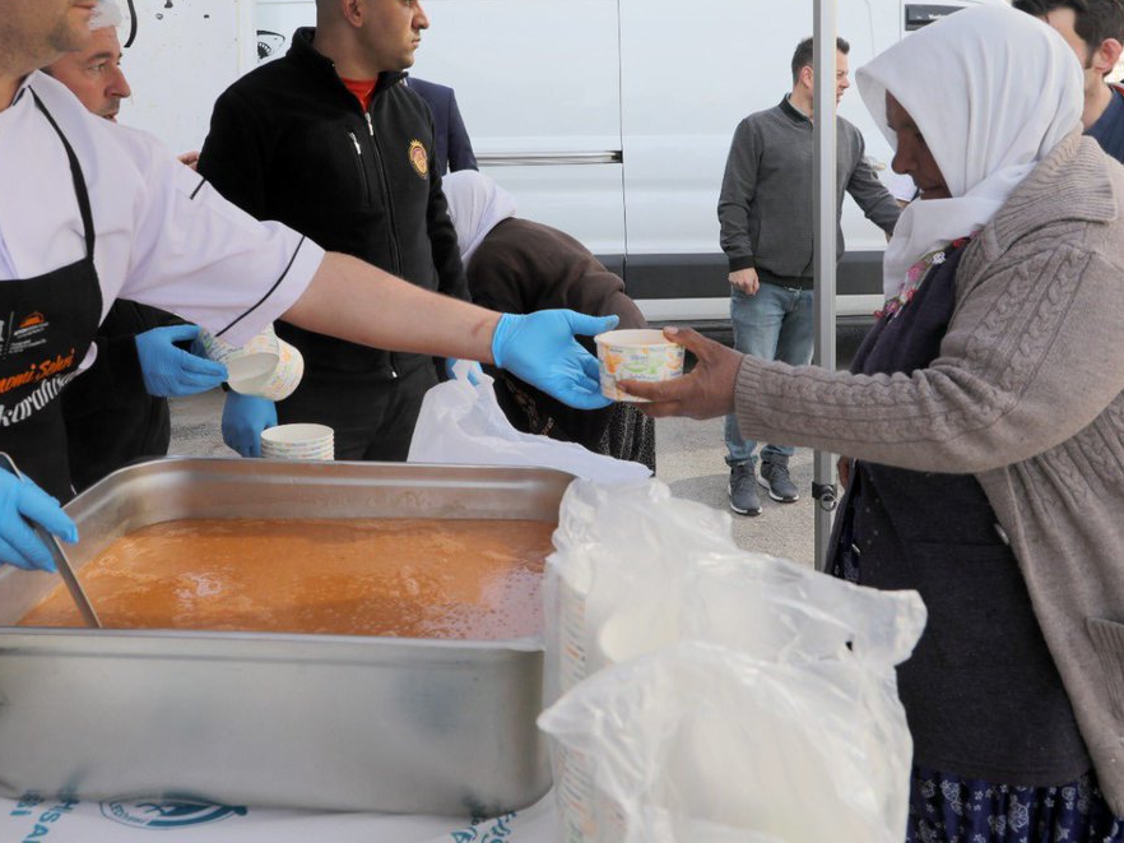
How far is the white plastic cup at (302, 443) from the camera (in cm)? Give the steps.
Edges: (260, 442), (335, 442)
True size ≈ 12.6 cm
Size in the image = 335 - 260 = 75 px
Focal length ≈ 1120 px
Distance from the camera = focal length * true size / size in the image = 1120 * 12.6 / 75 = 188.2 cm
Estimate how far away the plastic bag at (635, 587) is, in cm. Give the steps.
Edges: (575, 480), (575, 685)
True size ≈ 18.2 cm
Size in the image = 685 - 480 = 205 px
Distance from the camera = focal length * true size / size in the image = 1120 * 18.2 / 205 = 99.4 cm
